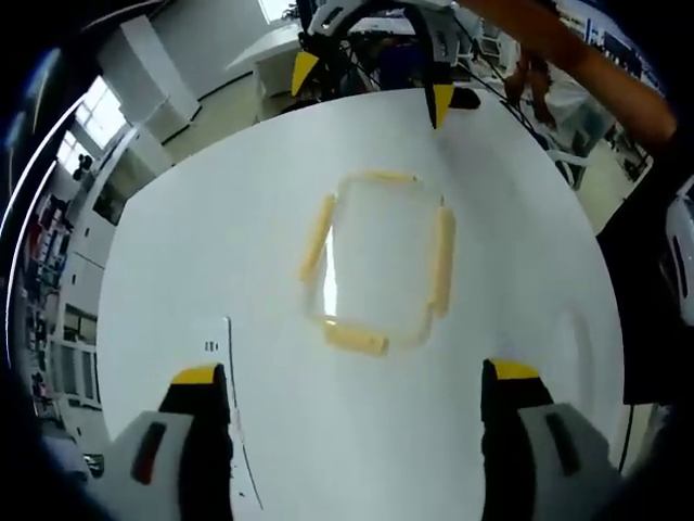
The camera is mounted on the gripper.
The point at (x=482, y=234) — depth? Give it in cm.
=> 24.3
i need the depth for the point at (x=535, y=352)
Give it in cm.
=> 17.9
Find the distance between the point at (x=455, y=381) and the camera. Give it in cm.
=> 18.9
